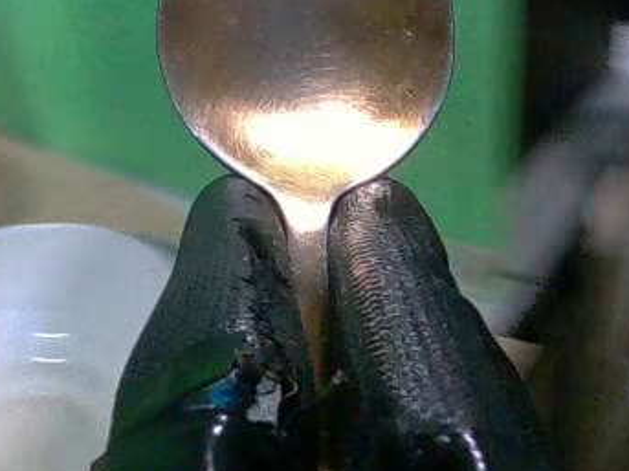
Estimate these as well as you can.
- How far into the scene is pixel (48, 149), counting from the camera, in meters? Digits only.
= 0.479
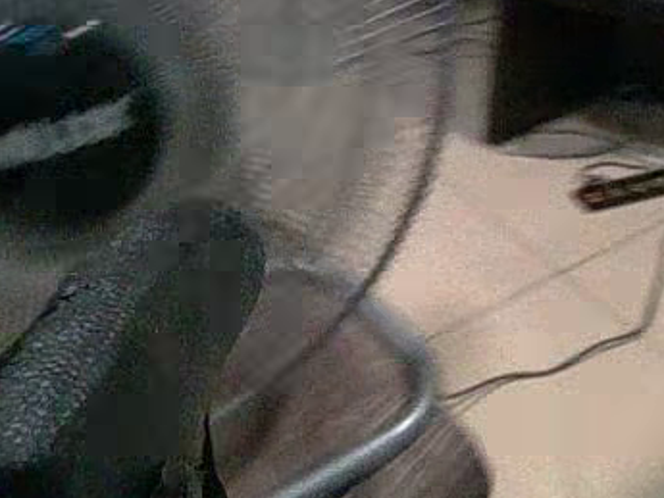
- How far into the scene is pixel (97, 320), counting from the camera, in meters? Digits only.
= 0.072
